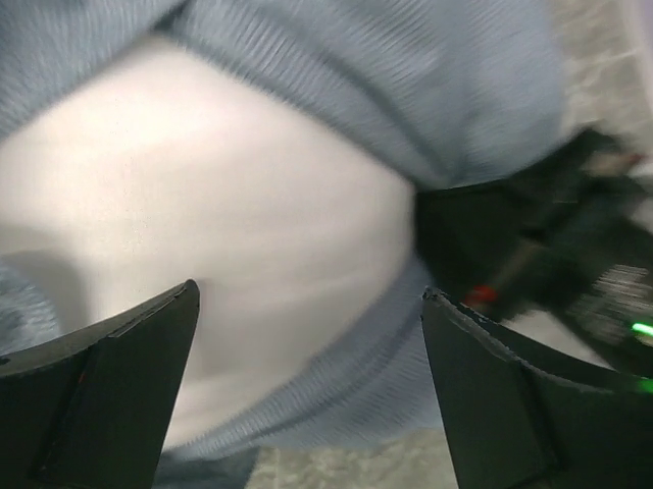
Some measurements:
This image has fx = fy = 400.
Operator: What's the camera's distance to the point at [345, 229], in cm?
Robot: The depth is 18.8 centimetres.
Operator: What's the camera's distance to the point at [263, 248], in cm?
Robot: The depth is 17.5 centimetres.
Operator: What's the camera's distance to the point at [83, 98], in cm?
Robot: The depth is 14.5 centimetres.
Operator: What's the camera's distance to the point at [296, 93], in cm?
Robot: The depth is 15.8 centimetres.
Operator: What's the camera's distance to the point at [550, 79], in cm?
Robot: The depth is 20.2 centimetres.
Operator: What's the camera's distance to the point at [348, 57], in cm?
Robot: The depth is 16.1 centimetres.
